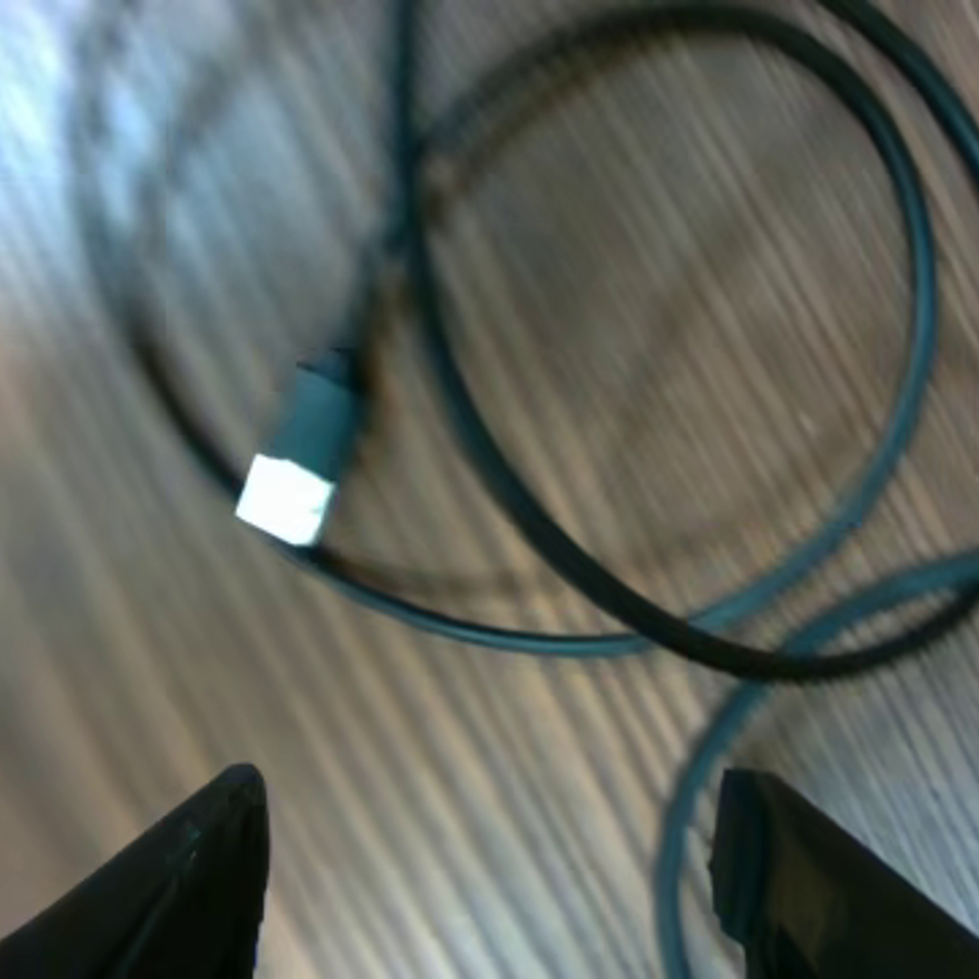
- For the plug, what's the left/right correction for the gripper? Say it as you would aloud.
- Four centimetres left.
- Homework: in the wrist camera image, how far above or below the gripper axis is the plug? Say it as you would aloud.
- One centimetre up.
- How far ahead, along the approach direction, is the plug from the gripper fingers? Say it as you would aloud.
- Seven centimetres.
